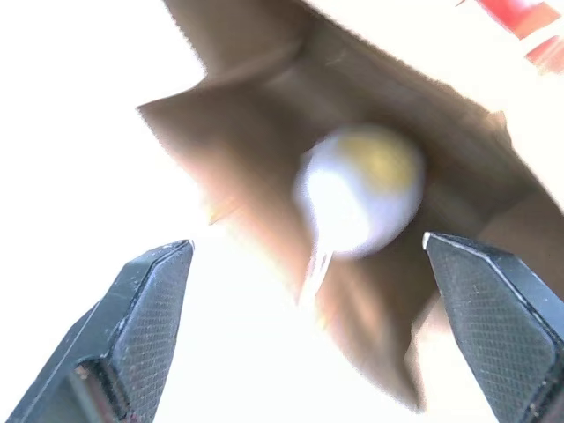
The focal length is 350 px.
Ranking the spot at pixel 436,270 and the spot at pixel 142,288 by depth, the farther comes out as the spot at pixel 436,270.
The scene depth at the spot at pixel 125,316 is 62 mm.
As the crow flies, the spot at pixel 545,315 to the spot at pixel 456,311 is 28 mm.
